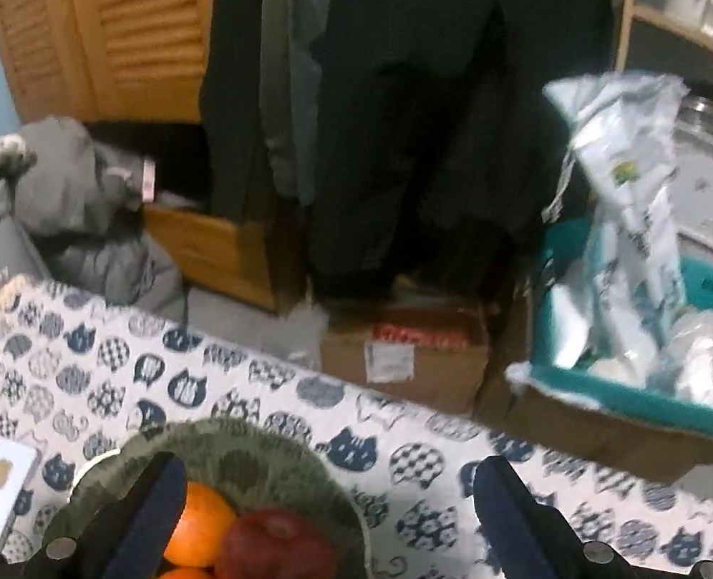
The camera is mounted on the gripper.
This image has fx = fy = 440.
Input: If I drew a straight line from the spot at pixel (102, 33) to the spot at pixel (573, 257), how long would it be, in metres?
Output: About 0.858 m apart.
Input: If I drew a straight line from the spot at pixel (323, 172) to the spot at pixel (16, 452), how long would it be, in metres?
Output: About 0.441 m apart.
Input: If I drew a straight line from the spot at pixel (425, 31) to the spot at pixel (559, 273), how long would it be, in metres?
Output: About 0.354 m apart.
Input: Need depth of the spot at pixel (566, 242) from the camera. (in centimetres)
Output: Approximately 54.9 cm.
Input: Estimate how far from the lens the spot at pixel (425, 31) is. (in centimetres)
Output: Estimated at 37.9 cm.
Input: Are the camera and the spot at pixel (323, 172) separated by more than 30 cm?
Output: yep
